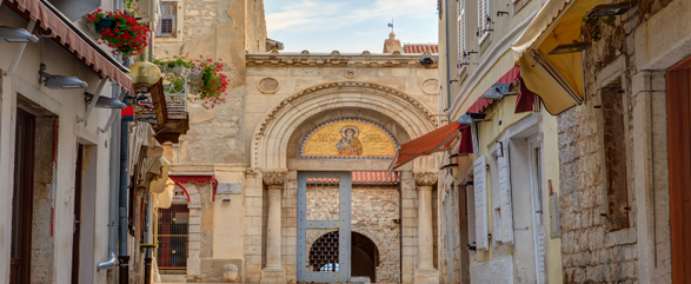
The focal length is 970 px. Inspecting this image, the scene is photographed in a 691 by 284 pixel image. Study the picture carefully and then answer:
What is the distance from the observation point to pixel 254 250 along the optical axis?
25825mm

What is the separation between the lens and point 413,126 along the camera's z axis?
26639 mm

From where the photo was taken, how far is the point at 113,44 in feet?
38.5

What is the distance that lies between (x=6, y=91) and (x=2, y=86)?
0.38ft

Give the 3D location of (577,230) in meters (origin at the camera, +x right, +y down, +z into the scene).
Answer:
(2.35, 0.89, 9.77)

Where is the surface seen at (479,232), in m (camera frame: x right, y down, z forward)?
(2.00, 1.35, 14.38)

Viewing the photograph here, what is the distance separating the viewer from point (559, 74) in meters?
9.36

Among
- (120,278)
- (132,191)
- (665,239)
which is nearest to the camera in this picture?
(665,239)

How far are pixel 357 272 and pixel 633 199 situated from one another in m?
26.3

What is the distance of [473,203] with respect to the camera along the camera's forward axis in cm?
1653

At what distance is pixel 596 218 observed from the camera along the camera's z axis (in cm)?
909

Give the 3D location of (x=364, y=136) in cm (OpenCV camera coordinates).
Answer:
(53, -17, 2733)

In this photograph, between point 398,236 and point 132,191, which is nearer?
point 132,191

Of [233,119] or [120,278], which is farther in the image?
[233,119]

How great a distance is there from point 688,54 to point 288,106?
19825 mm

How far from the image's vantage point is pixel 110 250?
1371 cm

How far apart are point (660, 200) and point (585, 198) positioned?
1712 millimetres

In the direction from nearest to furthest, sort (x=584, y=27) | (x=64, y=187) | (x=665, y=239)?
(x=665, y=239), (x=584, y=27), (x=64, y=187)

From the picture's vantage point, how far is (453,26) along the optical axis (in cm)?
1841

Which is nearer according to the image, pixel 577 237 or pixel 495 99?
pixel 577 237

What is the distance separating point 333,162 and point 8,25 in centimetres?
1808

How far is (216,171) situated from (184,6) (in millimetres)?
4673

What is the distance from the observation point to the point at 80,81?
10.6m
